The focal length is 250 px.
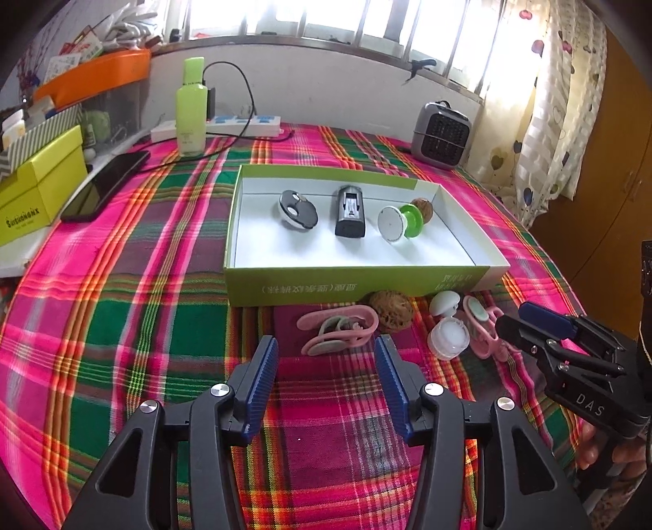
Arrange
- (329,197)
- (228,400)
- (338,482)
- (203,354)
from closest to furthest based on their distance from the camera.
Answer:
(228,400)
(338,482)
(203,354)
(329,197)

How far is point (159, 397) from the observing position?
4.18 inches

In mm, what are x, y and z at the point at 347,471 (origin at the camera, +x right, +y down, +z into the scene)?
(11, 100, 101)

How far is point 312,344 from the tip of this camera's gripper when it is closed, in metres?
0.009

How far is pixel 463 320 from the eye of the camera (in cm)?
16.8

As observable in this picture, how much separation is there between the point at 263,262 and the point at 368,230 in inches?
4.25

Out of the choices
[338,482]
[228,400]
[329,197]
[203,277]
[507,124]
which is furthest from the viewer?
[507,124]

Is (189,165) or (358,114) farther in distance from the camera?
(358,114)

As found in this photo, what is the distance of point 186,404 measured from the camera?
0.071 metres

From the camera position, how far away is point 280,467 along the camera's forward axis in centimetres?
9.7

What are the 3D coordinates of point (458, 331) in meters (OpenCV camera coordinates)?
(0.091, 0.038, 0.154)

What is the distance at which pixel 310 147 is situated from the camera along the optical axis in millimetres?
378

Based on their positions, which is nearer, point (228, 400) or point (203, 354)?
point (228, 400)

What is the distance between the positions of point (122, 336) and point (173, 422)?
0.341 feet

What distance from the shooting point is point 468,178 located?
18.55 inches

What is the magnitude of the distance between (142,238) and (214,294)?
103 millimetres

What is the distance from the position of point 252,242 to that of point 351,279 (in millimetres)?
91

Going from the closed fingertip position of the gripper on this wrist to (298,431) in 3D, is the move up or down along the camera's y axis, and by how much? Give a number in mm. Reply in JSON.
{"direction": "down", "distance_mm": 46}

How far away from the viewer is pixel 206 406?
67 mm

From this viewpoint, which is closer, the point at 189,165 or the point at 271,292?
the point at 271,292

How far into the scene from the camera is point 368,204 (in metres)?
0.271

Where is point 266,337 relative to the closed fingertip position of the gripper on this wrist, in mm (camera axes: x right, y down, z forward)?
(-28, -6, -18)

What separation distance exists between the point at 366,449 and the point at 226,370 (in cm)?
8.9

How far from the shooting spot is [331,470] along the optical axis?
0.100 m

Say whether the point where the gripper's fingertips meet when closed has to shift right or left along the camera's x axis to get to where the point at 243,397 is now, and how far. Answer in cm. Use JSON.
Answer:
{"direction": "left", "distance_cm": 2.7}

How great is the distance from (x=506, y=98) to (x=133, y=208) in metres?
0.890

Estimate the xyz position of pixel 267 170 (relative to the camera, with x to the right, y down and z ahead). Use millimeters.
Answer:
(-59, -107, 230)
